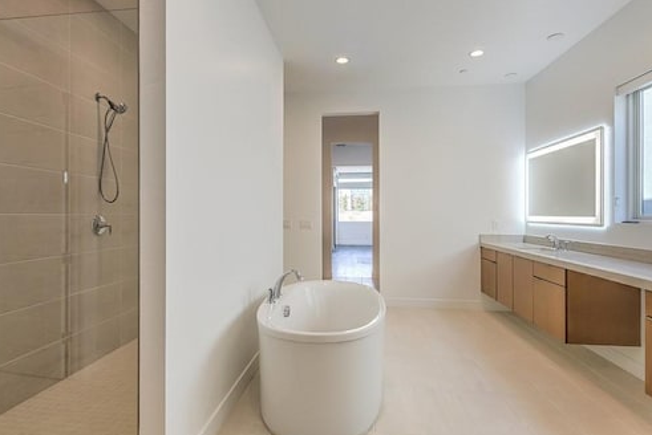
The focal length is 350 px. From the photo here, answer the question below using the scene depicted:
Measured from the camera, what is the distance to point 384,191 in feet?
14.1

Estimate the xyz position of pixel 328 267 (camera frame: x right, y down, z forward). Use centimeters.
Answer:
(2, 66, 457)

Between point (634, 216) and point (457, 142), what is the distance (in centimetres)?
191

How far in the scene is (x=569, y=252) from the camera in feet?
10.3

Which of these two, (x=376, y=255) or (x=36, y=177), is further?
(x=376, y=255)

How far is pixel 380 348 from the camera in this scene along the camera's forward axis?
6.40ft

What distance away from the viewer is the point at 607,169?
2.89 meters

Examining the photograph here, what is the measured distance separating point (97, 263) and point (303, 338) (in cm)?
159

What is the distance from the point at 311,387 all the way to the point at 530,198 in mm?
3552

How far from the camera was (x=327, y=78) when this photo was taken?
3.95 m

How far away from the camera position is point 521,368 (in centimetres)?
267

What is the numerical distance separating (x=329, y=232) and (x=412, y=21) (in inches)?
100

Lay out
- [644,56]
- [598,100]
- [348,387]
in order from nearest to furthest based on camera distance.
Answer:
[348,387], [644,56], [598,100]

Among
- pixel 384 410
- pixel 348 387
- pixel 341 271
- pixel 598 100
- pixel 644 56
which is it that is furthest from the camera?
pixel 341 271

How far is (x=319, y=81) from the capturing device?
403cm

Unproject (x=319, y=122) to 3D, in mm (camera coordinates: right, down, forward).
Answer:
(-102, -1199, 4369)

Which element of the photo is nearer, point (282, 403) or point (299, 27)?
point (282, 403)

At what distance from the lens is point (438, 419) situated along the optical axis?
1.95 meters

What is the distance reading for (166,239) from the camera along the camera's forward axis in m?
1.30

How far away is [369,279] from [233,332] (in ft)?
13.7

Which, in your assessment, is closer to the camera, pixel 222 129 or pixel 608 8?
pixel 222 129

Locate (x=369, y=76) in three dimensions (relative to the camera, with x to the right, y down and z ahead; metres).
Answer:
(0.47, -1.58, 3.90)

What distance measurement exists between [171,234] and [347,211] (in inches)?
400
